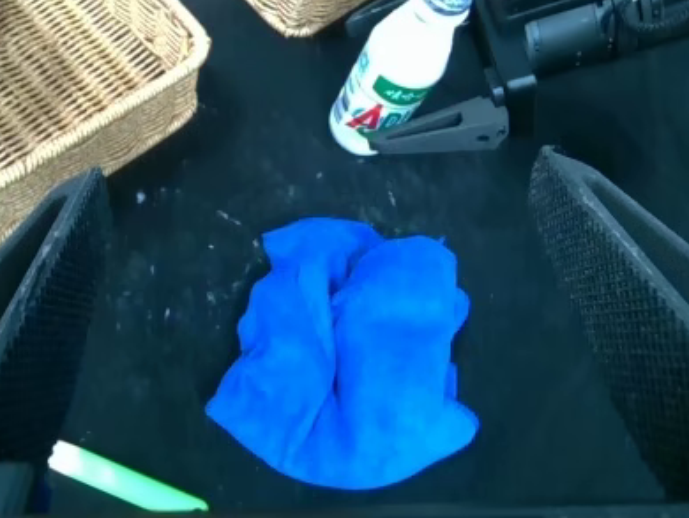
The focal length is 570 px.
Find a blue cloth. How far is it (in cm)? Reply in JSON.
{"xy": [338, 403], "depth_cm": 30.8}
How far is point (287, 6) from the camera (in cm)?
43.6
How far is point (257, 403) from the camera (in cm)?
30.7
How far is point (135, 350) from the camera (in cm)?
33.4
